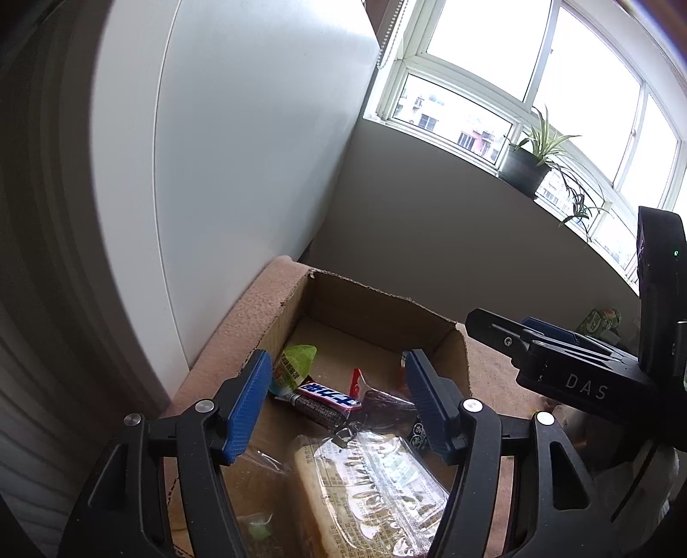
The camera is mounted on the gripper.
what's the real distance the point at [414, 211] to the point at [233, 495]
In cm, please. Just the number.
Answer: 72.6
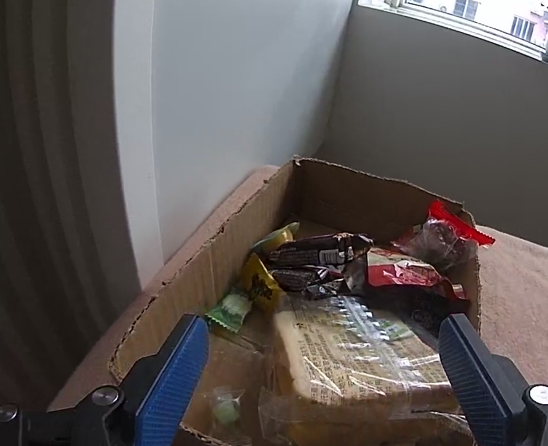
what's the real distance the point at [224, 59] to the point at [131, 269]
In cm, please. Just the number.
Answer: 19.0
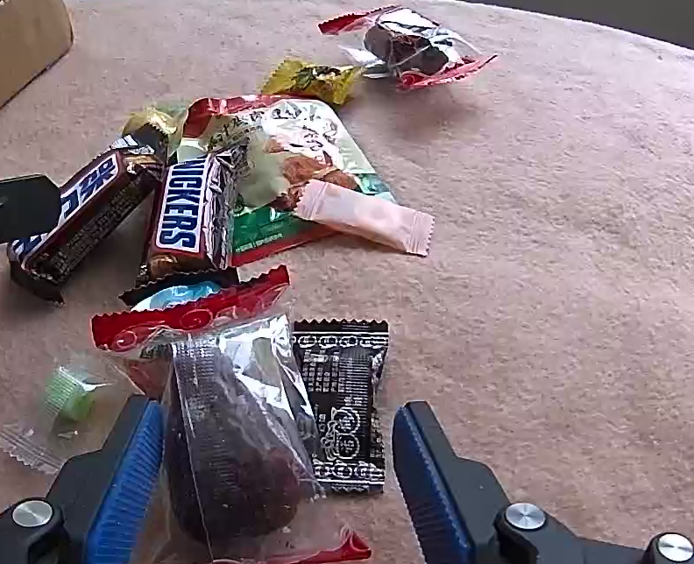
what's the real distance the point at [396, 112] to the point at [388, 183]
In cm, please. Just the number.
Answer: 5.2
